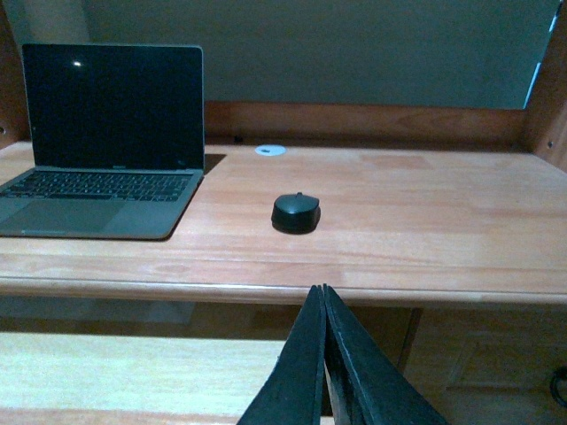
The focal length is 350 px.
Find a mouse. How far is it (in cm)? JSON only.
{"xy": [296, 214], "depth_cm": 43.7}
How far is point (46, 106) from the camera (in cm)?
58.2
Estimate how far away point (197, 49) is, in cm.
55.8
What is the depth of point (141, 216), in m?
0.463
